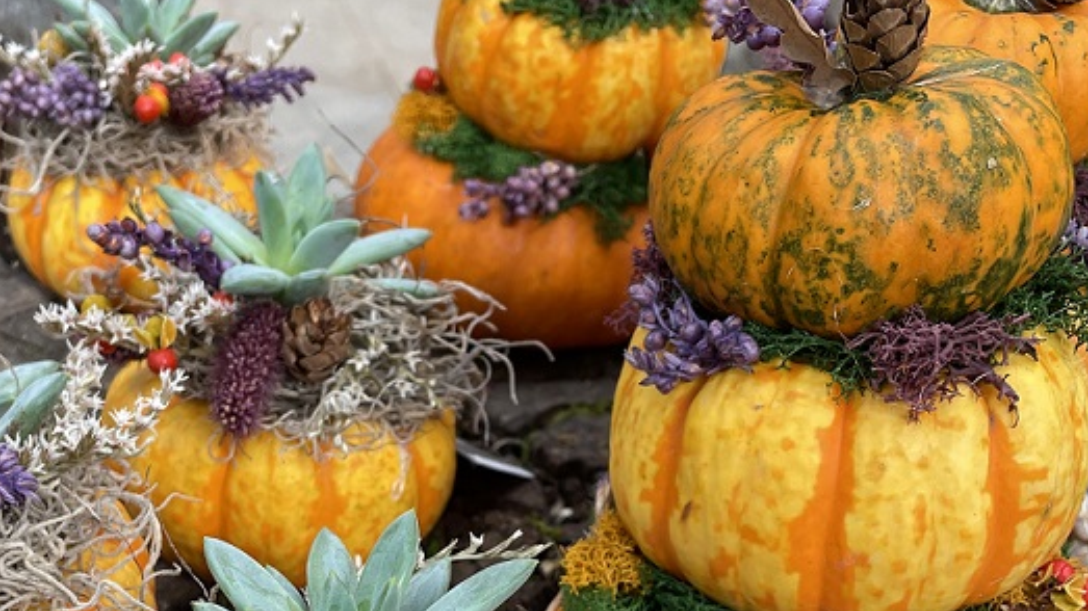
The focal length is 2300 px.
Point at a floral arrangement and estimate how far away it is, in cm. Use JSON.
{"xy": [130, 86], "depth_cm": 93.0}
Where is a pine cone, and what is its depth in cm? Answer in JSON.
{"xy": [883, 30], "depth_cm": 62.6}
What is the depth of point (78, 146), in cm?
94.1
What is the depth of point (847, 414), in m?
0.654
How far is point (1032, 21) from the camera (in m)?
0.717
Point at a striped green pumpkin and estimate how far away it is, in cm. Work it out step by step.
Position in the image: (862, 194)
Opposite edges: (654, 215), (1070, 173)
Span in the image = √((1070 - 654)² + (215 - 173)²) = 418 px
True span ≈ 11.6 cm
Distance from the camera = focal length × true span / span in the image = 2300 × 11.6 / 418 = 63.8 cm
